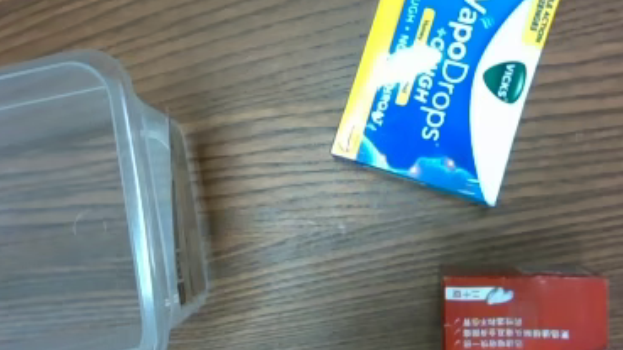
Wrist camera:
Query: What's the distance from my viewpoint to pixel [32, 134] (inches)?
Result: 12 in
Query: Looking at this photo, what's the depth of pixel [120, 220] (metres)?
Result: 0.31 m
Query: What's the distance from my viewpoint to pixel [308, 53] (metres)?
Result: 0.30 m
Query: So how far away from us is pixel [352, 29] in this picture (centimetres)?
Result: 30 cm
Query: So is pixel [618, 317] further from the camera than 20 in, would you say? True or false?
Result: False
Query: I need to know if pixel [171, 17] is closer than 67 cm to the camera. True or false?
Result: True
